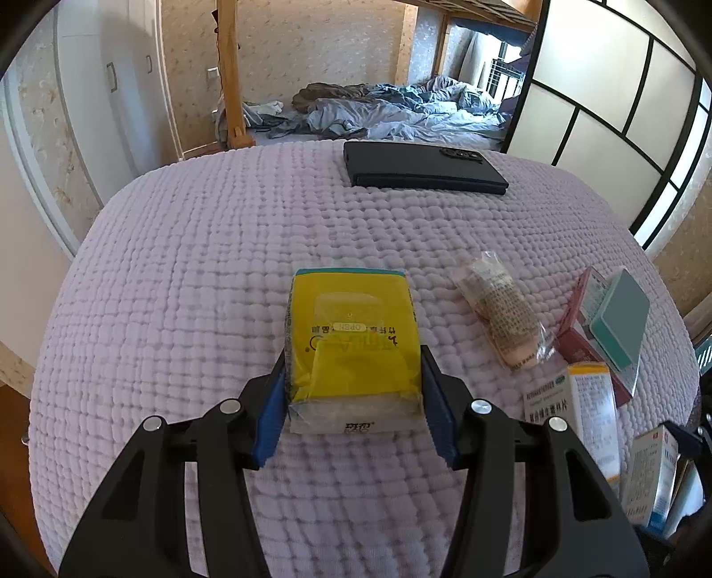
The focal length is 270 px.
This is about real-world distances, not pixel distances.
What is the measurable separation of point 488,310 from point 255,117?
5.296 feet

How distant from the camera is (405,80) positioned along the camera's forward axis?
224.0 cm

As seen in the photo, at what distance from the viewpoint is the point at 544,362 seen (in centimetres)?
13.6

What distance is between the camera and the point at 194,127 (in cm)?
189.0

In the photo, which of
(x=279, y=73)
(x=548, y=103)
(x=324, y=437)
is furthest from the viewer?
(x=279, y=73)

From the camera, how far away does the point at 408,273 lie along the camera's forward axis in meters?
0.170

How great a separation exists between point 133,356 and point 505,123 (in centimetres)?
207.4

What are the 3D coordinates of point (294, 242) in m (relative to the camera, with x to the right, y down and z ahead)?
(-0.039, -0.032, 0.180)

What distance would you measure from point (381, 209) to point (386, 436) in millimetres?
159

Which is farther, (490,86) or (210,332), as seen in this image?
(490,86)

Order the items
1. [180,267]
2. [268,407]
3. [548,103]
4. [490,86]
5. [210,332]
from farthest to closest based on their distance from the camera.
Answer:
1. [490,86]
2. [548,103]
3. [180,267]
4. [210,332]
5. [268,407]

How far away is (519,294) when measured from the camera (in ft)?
0.463

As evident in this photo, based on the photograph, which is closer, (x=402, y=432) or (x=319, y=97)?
(x=402, y=432)

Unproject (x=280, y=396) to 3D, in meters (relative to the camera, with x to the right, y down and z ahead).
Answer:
(-0.026, 0.039, 0.093)

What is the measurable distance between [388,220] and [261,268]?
0.097 meters

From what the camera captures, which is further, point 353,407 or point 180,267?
point 180,267

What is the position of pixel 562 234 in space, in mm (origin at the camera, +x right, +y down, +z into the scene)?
(216, -59, 216)

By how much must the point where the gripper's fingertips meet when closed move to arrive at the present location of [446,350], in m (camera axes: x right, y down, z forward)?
(0.051, -0.003, 0.010)

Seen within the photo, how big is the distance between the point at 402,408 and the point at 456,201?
188 mm

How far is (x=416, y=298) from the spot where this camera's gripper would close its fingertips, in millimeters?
57

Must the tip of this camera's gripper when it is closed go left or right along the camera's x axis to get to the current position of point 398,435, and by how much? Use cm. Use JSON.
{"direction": "right", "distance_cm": 2.2}

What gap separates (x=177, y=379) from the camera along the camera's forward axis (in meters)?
0.119

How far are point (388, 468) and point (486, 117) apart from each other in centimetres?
222.3

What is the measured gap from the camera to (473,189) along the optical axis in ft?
0.759

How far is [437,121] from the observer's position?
1.393 metres

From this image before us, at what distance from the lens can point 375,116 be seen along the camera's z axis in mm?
1315

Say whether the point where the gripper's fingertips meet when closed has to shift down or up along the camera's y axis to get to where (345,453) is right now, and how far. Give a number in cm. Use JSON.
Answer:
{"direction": "down", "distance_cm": 3.8}
